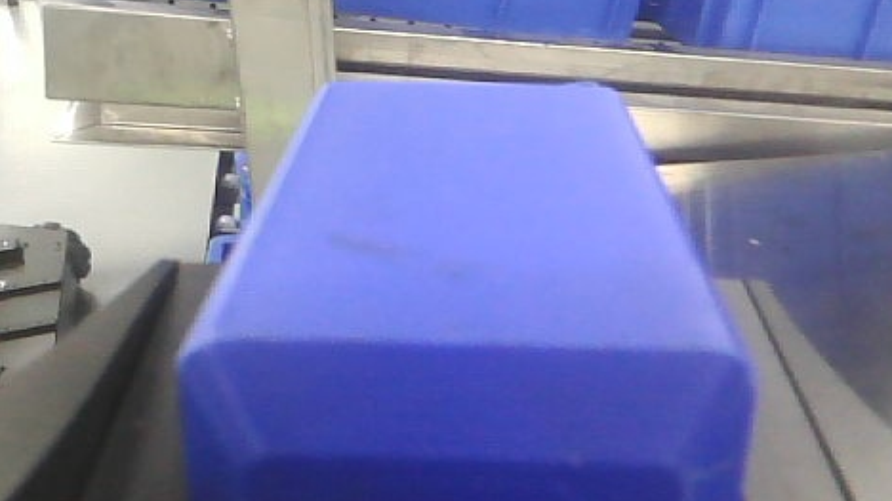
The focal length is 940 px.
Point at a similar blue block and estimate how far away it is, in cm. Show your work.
Position in the image: (454, 345)
Endpoints: (182, 355), (746, 355)
Size in the image = 746 − 182 = 564 px
Physical size ≈ 4.0 cm
Depth = focal length × physical size ÷ size in the image = 940 × 4.0 ÷ 564 = 6.7 cm
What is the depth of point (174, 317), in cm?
10.1
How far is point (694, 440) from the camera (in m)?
0.066
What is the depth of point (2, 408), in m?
0.080
